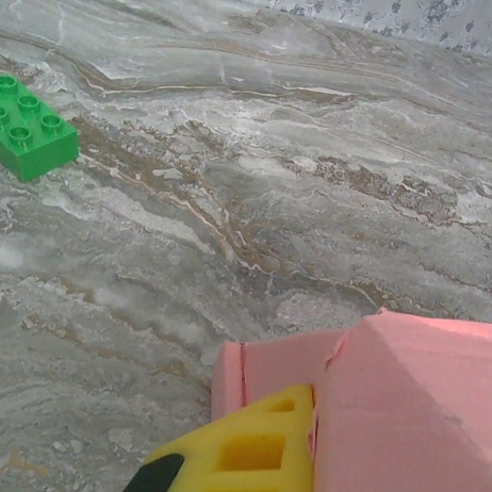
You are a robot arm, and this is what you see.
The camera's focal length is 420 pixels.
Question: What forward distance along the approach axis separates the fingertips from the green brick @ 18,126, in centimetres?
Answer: Roughly 13.3 cm.

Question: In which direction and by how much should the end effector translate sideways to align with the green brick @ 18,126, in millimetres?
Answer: 140 mm left.

